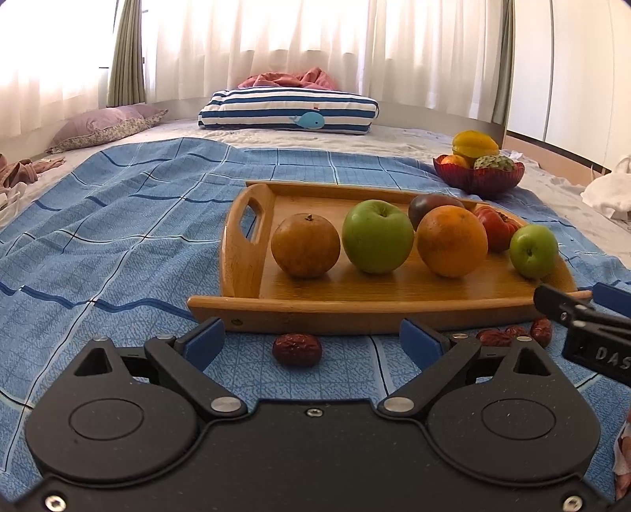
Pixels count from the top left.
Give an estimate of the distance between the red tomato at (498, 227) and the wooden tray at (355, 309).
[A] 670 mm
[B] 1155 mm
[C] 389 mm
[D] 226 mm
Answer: [D]
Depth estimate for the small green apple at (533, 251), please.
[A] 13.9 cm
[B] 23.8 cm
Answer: [B]
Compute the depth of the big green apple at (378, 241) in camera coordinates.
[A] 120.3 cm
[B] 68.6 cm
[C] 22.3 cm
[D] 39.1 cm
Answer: [C]
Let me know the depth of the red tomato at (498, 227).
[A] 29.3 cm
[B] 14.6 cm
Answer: [A]
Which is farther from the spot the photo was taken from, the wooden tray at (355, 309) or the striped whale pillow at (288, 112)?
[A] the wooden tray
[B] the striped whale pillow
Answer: [B]
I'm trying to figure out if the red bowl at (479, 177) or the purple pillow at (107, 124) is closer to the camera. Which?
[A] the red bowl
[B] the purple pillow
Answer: [A]
